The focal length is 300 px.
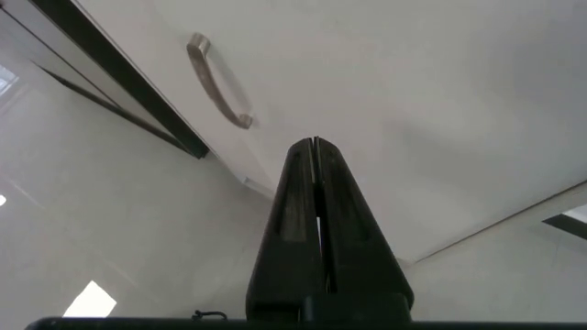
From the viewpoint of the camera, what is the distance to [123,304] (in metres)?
0.886

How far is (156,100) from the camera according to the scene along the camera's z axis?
0.790 meters

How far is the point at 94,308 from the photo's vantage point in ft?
2.960

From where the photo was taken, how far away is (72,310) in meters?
0.915

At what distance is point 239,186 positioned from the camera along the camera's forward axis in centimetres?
93.0

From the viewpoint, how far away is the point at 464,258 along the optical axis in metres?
0.699

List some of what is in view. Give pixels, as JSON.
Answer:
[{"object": "door handle", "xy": [213, 84]}, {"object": "cabinet door", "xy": [431, 82]}]
